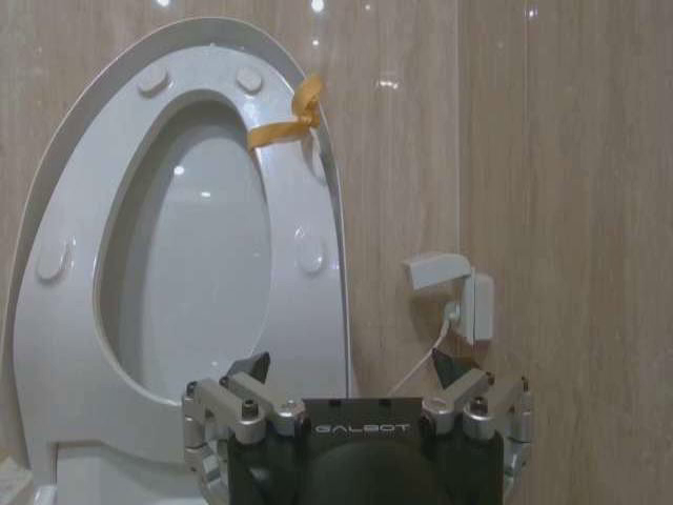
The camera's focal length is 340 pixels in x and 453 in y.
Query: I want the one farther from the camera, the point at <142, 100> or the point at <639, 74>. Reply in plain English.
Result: The more distant is the point at <142, 100>.
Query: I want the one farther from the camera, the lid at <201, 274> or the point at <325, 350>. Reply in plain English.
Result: The more distant is the lid at <201, 274>.
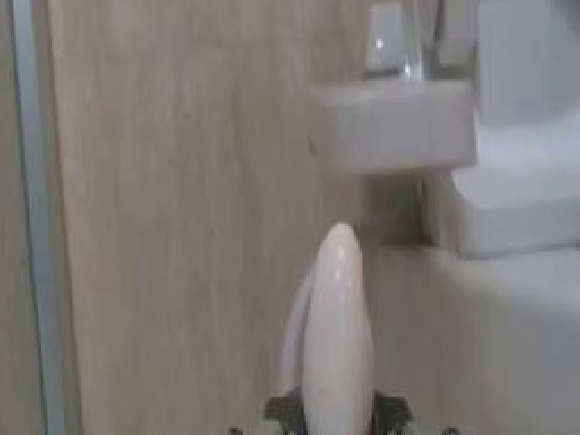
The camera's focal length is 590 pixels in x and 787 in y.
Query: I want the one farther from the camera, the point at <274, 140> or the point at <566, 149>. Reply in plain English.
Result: The more distant is the point at <274, 140>.
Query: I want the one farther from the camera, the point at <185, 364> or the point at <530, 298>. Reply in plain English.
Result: The more distant is the point at <185, 364>.
